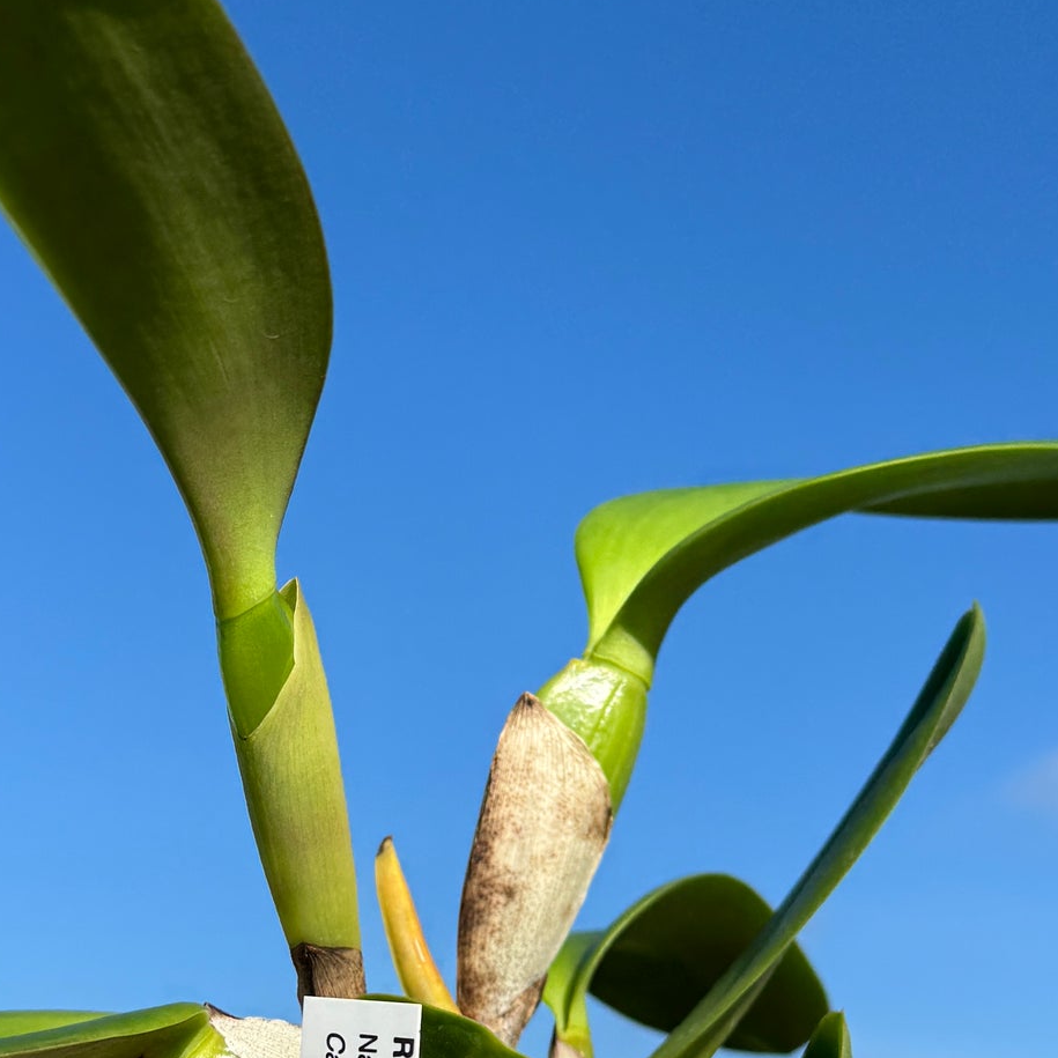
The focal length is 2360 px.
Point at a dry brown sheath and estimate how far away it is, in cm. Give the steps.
Location: (527, 864)
Opposite edges: (494, 1034), (559, 719)
Span in the image = √((559 − 494)² + (1034 − 719)²) = 322 px
Physical span ≈ 4.5 cm
Distance = focal length × physical span ÷ span in the image = 2360 × 4.5 ÷ 322 = 33.0 cm
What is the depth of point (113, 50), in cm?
27.7
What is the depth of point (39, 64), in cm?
27.8
